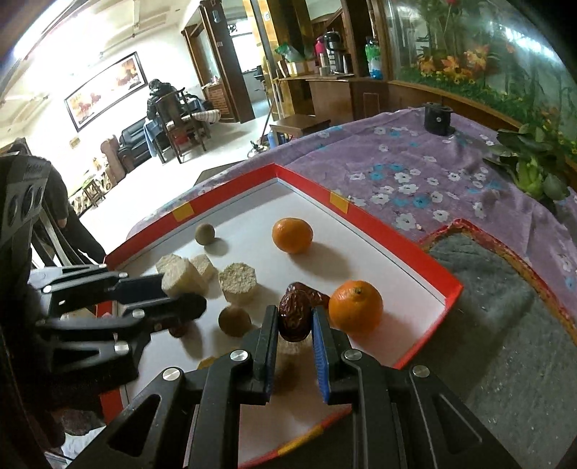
(1) After spinning the image half a turn, is the purple flowered cloth @ (x=417, y=179) on the right-hand side? Return JSON.
Solution: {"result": "no"}
(2) Assuming the lens faces south, is the pale round fruit @ (x=205, y=232) west or east of the dark brown fruit @ (x=295, y=311)? Return JSON.
Solution: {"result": "east"}
(3) Reading the photo row by row from the top, which of the pale round fruit @ (x=205, y=232) or the dark brown fruit @ (x=295, y=311) would you reach first? Return JSON.
Solution: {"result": "the pale round fruit"}
